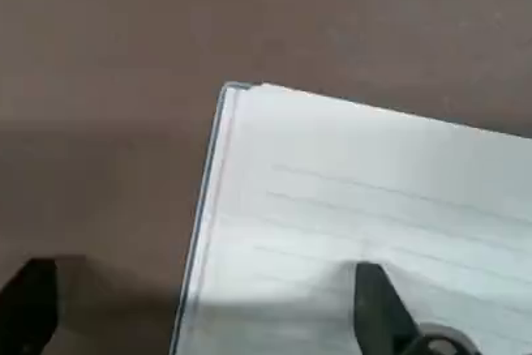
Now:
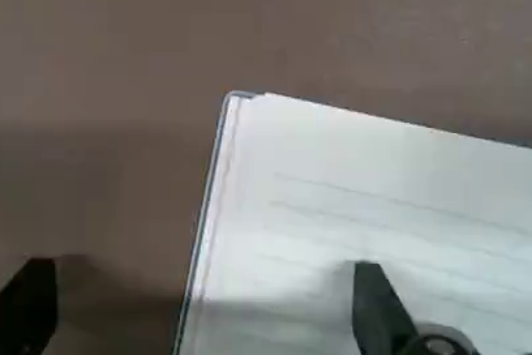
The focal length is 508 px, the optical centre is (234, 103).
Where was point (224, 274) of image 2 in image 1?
[221, 274]
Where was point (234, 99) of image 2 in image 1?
[230, 91]
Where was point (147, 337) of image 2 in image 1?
[143, 337]
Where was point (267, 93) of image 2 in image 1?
[264, 83]
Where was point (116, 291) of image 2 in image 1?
[110, 290]
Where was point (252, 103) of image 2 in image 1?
[249, 94]
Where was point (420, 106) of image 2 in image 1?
[422, 96]
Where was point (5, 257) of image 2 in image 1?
out of view
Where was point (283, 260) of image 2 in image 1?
[283, 256]
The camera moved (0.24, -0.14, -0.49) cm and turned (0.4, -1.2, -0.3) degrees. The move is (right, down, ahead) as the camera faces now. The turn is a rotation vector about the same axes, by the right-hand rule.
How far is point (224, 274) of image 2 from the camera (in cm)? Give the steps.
In image 1: (221, 274)
Lens distortion: small
With the camera's turn undone = (221, 274) rotated by (-0.4, 1.2, 0.3) degrees = (231, 278)
Disparity in x = 231 − 224 = 7 px, too small to triangulate
Estimated depth ≈ 14.8 cm
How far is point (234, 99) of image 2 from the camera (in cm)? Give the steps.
In image 1: (230, 91)
Lens distortion: small
With the camera's turn undone = (230, 91) rotated by (-0.4, 1.2, 0.3) degrees = (241, 95)
Disparity in x = 241 − 234 = 7 px, too small to triangulate
Estimated depth ≈ 15.0 cm
